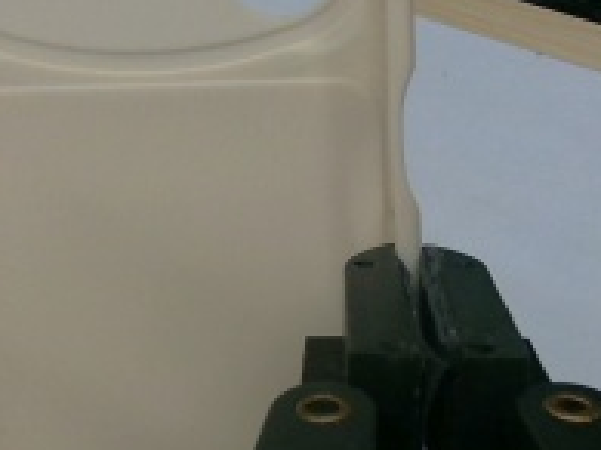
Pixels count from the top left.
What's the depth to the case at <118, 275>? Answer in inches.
Looks like 4.0 in.
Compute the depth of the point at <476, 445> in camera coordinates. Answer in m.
Maybe 0.068 m.
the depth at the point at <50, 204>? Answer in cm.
It's 10.1 cm away.
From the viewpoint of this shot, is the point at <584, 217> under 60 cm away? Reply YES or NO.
YES
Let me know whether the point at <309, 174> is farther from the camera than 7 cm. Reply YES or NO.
YES
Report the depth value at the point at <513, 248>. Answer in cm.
26.9 cm.
